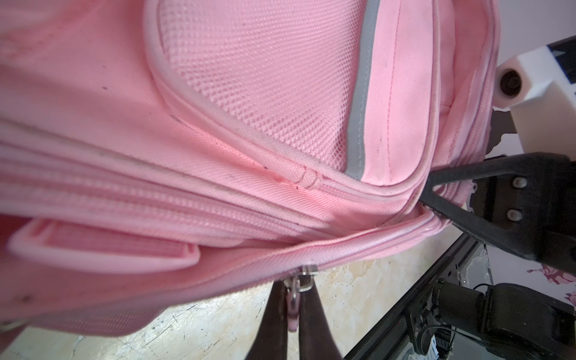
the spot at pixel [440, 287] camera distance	361mm
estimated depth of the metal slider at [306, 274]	80mm
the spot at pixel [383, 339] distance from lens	290mm
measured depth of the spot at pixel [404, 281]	335mm
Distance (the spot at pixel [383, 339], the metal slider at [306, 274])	308mm
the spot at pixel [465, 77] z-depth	154mm
